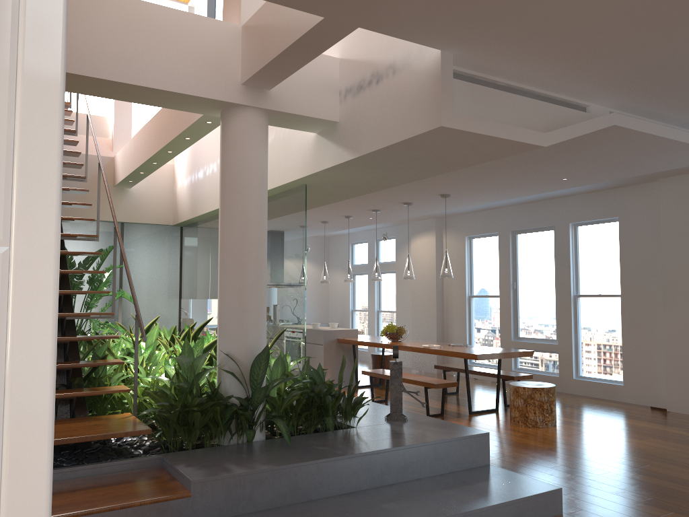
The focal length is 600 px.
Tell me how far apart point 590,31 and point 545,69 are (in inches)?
20.7

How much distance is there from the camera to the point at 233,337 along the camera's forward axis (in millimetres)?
3894

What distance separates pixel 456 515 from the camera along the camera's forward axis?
3.16 metres

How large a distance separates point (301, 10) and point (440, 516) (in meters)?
2.68

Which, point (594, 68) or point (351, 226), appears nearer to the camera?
point (594, 68)

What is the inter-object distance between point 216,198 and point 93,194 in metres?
2.00

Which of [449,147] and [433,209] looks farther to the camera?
[433,209]

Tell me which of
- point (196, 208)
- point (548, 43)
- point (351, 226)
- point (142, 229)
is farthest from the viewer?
point (351, 226)

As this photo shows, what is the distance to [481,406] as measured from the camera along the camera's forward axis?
23.6 ft

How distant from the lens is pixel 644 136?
4564mm

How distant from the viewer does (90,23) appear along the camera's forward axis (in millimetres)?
3480

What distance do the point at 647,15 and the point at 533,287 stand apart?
20.4ft

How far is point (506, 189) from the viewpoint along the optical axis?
6.76 metres

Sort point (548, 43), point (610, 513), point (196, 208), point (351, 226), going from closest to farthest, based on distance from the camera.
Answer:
point (548, 43) < point (610, 513) < point (196, 208) < point (351, 226)

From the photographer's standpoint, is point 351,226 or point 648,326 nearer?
point 648,326

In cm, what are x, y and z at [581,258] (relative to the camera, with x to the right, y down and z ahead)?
(326, 0, 821)

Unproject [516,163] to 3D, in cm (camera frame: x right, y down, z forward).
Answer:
(158, -87, 547)

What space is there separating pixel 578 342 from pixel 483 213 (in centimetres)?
260

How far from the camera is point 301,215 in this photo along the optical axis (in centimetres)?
512

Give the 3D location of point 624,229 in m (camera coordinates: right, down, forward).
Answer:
(3.54, -0.37, 7.56)

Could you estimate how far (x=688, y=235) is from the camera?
6.74 metres

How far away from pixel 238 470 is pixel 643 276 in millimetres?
5967

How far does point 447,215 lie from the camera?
10.1m
